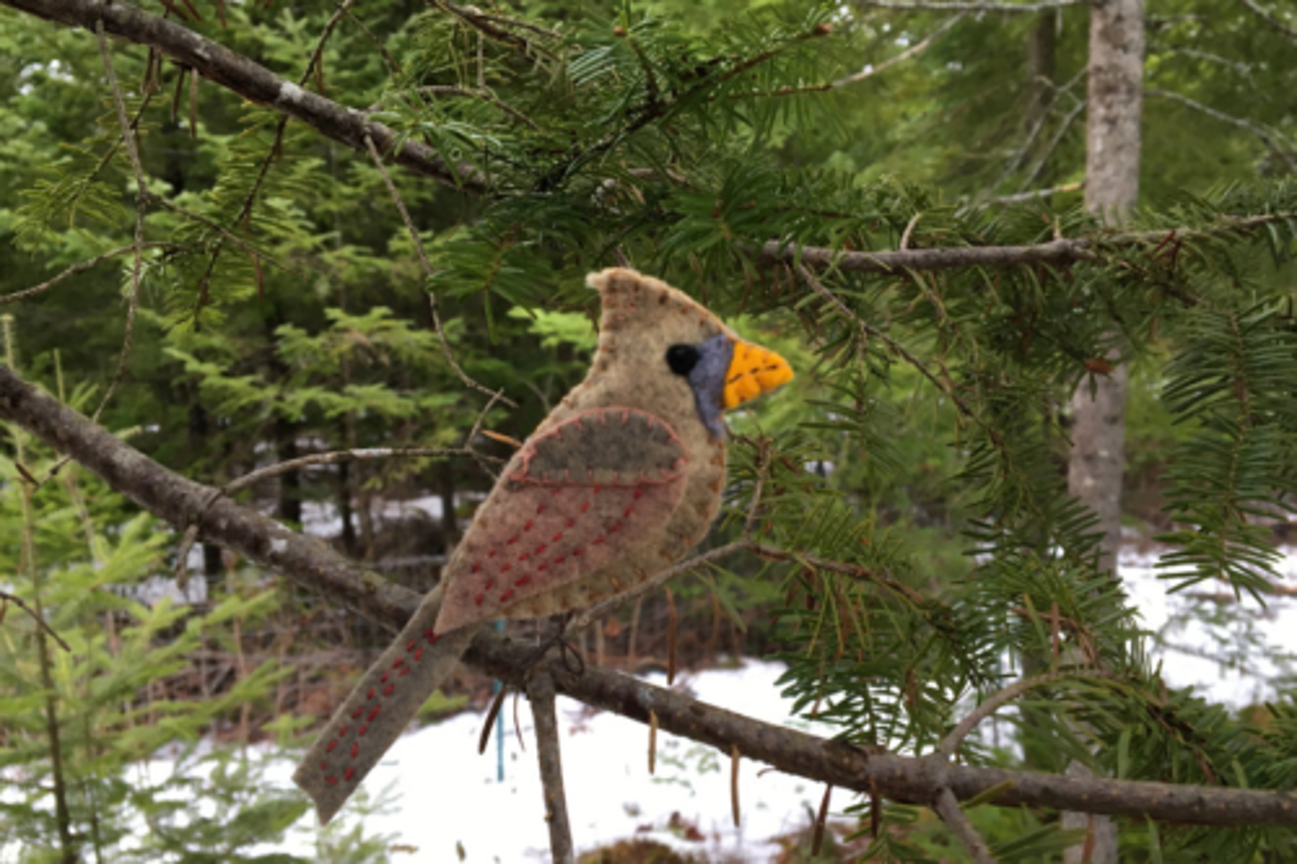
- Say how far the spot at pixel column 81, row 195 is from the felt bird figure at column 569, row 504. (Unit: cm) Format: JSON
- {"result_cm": 16.7}
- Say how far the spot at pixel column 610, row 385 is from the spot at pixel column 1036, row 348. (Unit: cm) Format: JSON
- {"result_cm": 14.6}
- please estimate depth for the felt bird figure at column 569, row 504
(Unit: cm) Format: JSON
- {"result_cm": 21.9}
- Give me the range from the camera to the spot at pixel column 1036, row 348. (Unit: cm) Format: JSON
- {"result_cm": 30.3}
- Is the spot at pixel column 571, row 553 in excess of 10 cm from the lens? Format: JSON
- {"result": true}
